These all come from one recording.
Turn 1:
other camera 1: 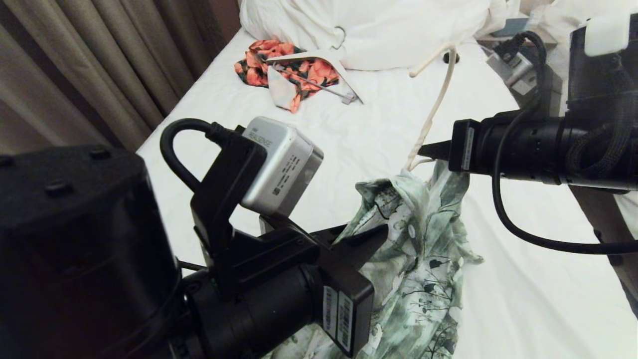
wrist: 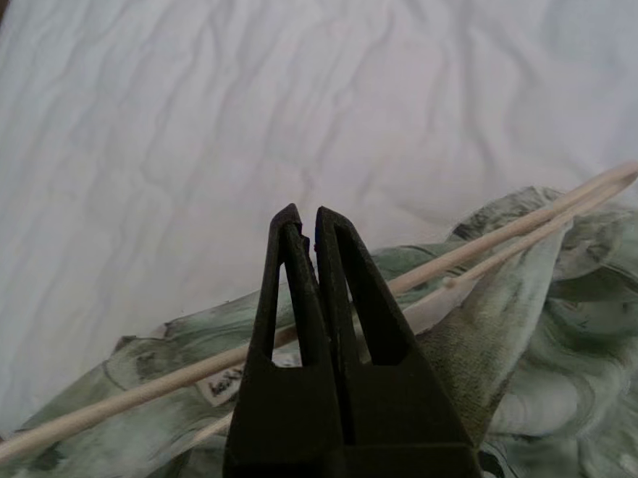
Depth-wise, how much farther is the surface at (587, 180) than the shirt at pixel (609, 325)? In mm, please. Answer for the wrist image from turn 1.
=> 50 mm.
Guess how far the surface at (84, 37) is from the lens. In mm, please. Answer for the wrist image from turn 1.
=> 549 mm.
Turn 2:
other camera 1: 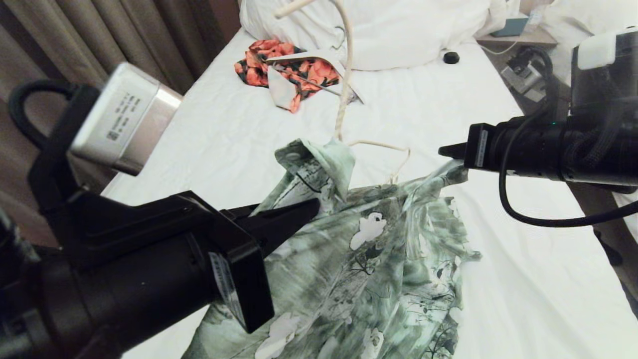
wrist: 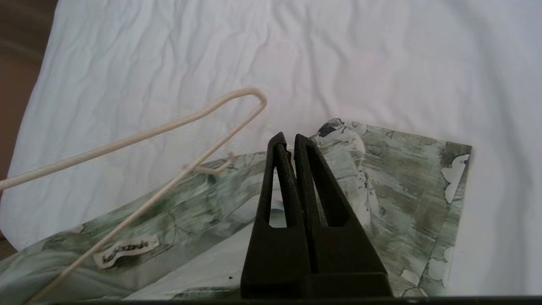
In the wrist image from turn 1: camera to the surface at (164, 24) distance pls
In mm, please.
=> 488 mm.
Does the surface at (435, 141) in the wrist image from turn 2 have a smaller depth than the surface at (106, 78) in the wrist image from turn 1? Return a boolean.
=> True
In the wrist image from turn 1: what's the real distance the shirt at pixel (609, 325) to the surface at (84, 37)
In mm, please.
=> 607 mm.
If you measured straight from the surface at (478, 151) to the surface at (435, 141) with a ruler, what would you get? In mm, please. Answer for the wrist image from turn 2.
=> 35 mm.
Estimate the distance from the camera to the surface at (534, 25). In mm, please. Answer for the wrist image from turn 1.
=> 316 mm.
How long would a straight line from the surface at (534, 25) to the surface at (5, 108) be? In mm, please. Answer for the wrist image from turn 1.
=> 644 mm.
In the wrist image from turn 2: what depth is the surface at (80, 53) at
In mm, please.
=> 580 mm.
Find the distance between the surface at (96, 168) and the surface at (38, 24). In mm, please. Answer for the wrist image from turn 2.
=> 1115 mm.
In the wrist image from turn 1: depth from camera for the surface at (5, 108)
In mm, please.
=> 602 mm.
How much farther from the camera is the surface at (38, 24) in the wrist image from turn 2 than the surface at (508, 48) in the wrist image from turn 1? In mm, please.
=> 852 mm.
